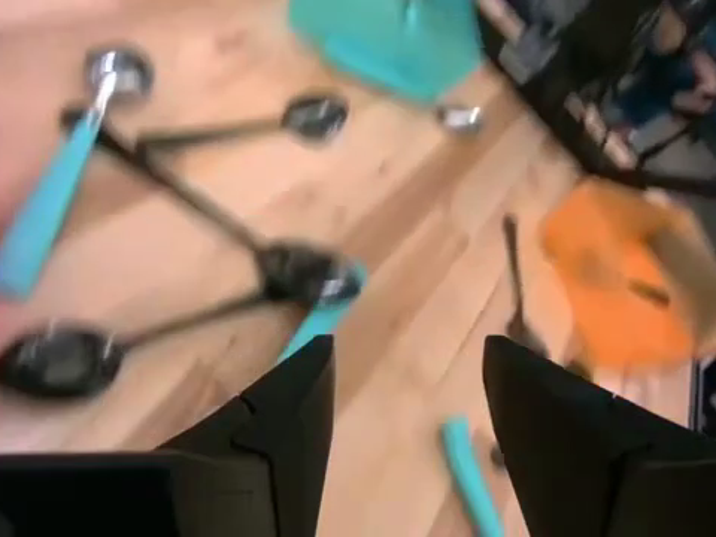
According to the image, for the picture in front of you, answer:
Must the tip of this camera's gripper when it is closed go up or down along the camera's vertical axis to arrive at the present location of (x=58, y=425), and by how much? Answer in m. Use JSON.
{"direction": "down", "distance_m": 0.051}

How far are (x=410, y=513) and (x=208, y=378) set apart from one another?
14.7cm

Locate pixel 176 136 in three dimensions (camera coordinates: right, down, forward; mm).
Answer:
(-119, -87, 320)

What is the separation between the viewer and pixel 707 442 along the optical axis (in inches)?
2.37

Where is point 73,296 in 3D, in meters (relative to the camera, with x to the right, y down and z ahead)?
(-0.143, 0.014, 0.244)

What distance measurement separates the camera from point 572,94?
2.050 feet

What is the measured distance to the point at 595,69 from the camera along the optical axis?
1.930ft

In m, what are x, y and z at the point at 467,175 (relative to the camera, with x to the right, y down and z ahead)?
(0.111, -0.094, 0.487)

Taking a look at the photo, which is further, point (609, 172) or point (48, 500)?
point (609, 172)

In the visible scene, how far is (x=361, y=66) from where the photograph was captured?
0.446m

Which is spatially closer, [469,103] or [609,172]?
[469,103]

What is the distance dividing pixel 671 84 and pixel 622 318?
6.274 feet

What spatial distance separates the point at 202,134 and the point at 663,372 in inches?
20.92

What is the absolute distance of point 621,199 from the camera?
0.544 m

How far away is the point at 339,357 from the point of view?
31.2 cm

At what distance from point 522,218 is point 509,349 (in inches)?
17.46

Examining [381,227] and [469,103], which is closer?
[381,227]

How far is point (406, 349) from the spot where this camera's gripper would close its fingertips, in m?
0.240

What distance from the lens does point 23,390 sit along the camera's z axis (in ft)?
0.664

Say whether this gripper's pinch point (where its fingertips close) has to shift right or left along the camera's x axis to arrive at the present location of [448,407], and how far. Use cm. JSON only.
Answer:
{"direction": "right", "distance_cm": 5.2}

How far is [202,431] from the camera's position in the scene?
64 mm

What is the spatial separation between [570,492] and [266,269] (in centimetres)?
25.4

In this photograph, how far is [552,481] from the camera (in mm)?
75

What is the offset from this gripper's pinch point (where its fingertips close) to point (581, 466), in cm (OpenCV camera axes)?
(1.9, 0.8, -4.2)

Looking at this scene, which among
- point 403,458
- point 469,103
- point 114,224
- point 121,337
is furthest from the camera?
point 469,103

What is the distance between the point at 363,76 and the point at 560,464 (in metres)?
0.433

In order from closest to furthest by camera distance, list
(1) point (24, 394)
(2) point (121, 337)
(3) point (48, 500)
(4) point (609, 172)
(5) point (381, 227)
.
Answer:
(3) point (48, 500) < (1) point (24, 394) < (2) point (121, 337) < (5) point (381, 227) < (4) point (609, 172)
